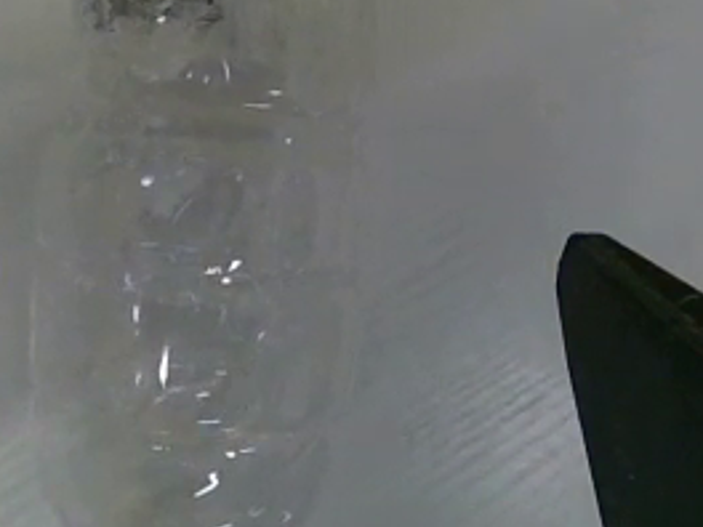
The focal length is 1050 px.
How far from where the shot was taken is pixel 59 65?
0.750 ft

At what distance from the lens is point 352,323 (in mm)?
255

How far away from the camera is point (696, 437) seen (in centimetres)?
10.1

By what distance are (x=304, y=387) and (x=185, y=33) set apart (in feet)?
0.288

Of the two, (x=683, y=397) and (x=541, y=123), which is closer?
(x=683, y=397)

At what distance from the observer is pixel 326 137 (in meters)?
0.248

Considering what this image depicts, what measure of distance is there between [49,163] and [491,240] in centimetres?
10.8

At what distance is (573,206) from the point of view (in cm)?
26.9

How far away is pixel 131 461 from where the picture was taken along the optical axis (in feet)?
0.798

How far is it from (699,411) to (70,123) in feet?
0.551

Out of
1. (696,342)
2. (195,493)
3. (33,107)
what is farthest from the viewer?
(195,493)

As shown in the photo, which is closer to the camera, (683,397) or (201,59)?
(683,397)

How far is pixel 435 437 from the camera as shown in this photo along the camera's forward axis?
0.867 ft

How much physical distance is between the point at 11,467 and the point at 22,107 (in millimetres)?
80

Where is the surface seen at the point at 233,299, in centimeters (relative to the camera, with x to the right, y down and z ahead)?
(-2.8, 0.8, 24.6)

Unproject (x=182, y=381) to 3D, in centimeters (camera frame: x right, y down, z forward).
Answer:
(-3.9, 2.7, 24.4)

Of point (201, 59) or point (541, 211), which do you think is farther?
point (541, 211)

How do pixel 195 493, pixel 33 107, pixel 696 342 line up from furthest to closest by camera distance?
pixel 195 493 → pixel 33 107 → pixel 696 342

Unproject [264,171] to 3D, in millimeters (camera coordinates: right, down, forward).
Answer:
(-20, -22, 244)

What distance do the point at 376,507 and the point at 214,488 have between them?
0.132 feet

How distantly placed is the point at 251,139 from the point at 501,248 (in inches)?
2.71

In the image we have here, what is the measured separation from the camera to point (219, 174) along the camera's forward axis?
0.792ft

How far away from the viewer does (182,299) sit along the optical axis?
242mm
